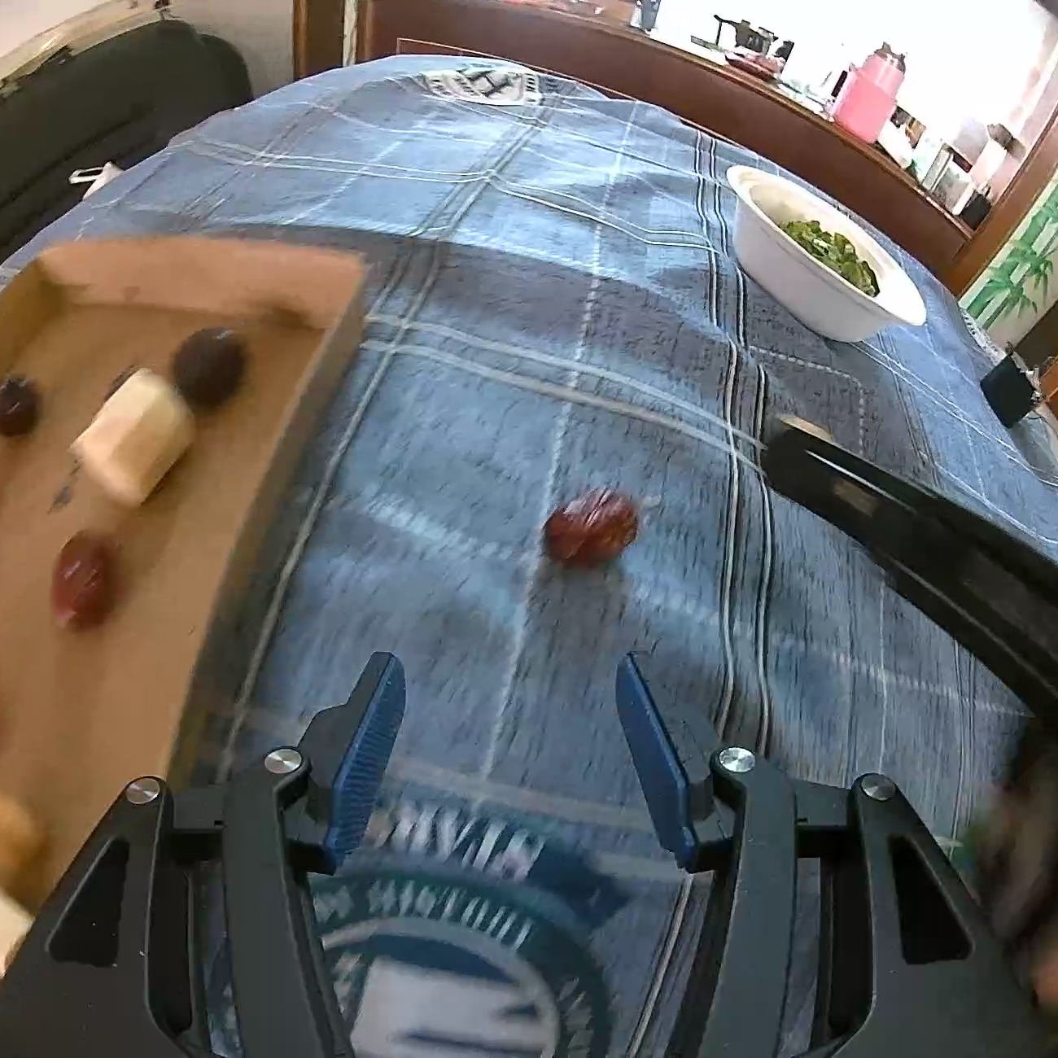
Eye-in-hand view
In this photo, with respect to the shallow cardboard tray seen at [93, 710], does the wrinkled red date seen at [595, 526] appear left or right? Right
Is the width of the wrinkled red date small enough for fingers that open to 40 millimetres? Yes
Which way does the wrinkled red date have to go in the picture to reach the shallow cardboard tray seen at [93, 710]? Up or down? Down
